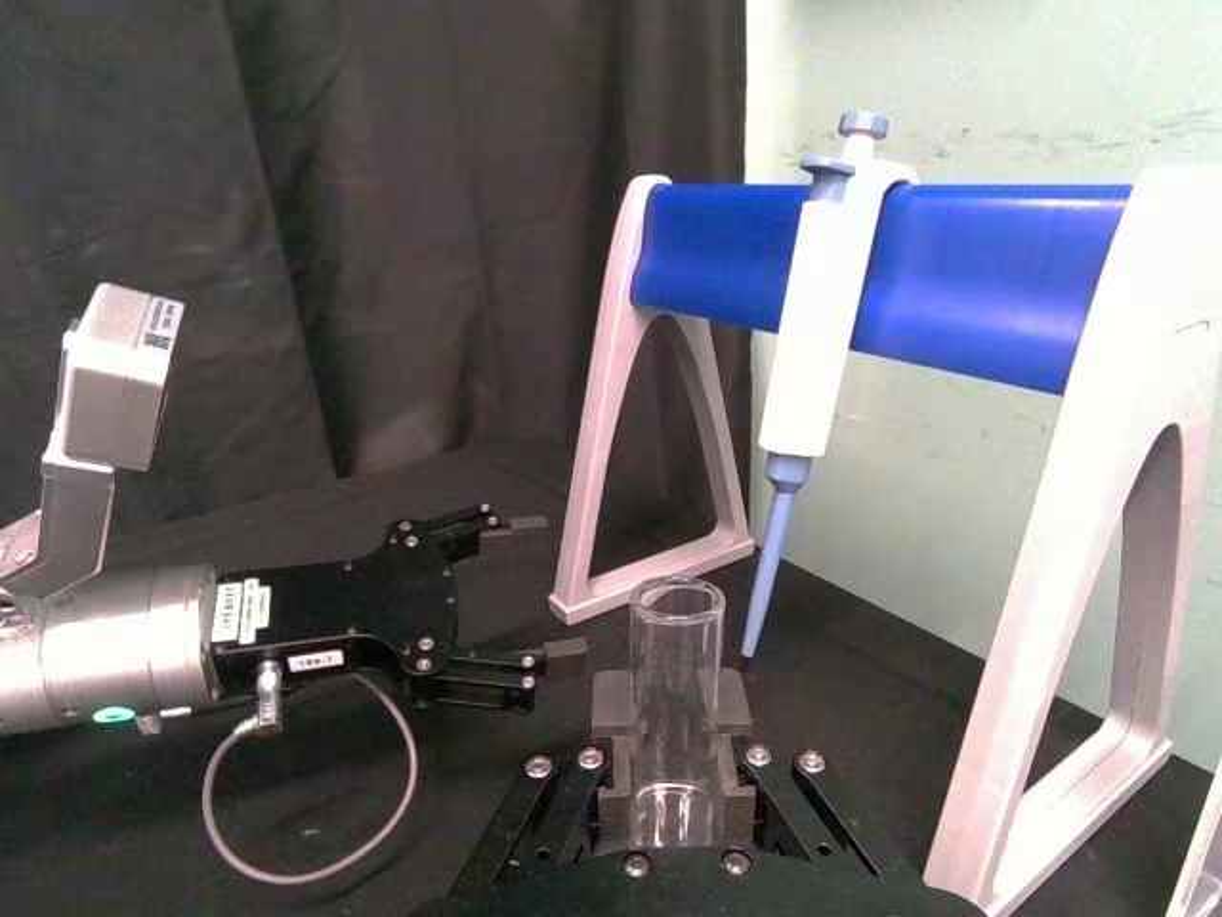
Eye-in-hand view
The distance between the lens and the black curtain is sixty-nine centimetres.
